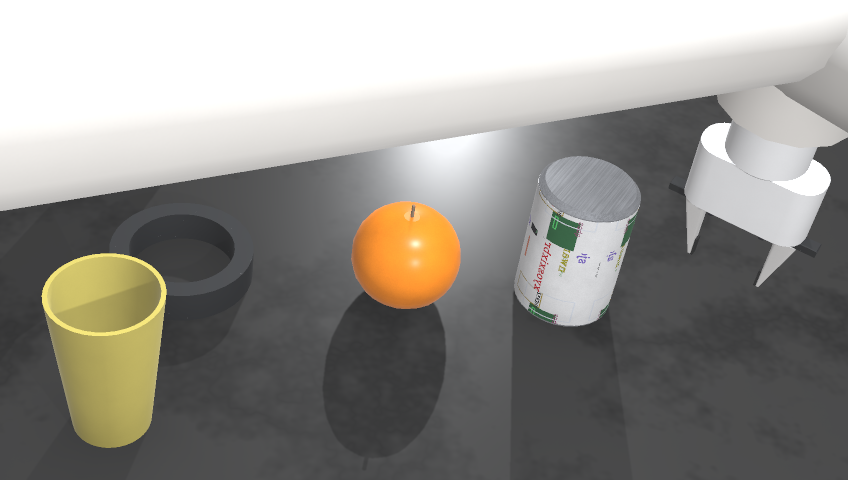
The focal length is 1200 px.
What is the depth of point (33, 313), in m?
0.838
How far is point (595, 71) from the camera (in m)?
0.443
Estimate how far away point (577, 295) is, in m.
0.871
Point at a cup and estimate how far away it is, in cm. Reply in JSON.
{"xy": [107, 360], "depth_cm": 69.5}
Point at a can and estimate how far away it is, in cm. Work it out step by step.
Position in the image: (576, 240)
Edge pixels: (556, 324), (597, 159)
Apparent span = sqrt((597 - 556)**2 + (324 - 159)**2) = 170 px
True span ~ 12.6 cm
Distance from the camera = focal length * true span / apparent span = 1200 * 12.6 / 170 = 88.9 cm
